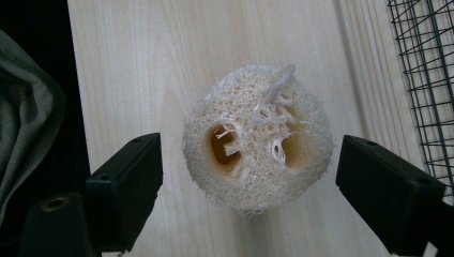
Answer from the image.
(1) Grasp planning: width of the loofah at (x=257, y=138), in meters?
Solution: around 0.06 meters
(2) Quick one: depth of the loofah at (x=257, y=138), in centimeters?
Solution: around 9 centimeters
